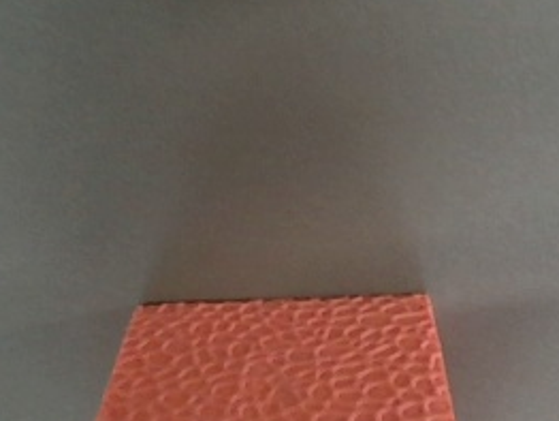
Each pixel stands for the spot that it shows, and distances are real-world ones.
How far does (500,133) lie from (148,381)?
78mm

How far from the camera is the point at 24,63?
15.0cm

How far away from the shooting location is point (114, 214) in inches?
6.40

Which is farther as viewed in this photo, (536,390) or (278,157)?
(536,390)

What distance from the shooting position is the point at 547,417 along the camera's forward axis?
17.9 centimetres

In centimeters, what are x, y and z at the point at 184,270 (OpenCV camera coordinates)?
(-1.9, 1.2, 16.7)

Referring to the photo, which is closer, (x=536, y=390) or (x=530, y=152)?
(x=530, y=152)

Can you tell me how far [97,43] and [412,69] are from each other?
0.056 meters

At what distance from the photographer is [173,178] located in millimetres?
159

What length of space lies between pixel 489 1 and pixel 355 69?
0.086 ft

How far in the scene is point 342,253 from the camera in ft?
0.537

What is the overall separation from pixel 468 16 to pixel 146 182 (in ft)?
0.220

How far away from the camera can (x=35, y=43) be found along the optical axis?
0.487 feet

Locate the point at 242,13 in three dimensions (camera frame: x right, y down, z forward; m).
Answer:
(-0.006, -0.034, 0.144)

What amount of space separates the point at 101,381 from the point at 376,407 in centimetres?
7.0

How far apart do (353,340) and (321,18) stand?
59 mm

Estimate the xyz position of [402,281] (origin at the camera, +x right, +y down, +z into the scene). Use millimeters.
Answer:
(25, 14, 166)

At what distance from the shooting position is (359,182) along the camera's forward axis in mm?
157

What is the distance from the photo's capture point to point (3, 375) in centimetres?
18.1

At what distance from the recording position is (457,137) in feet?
0.497
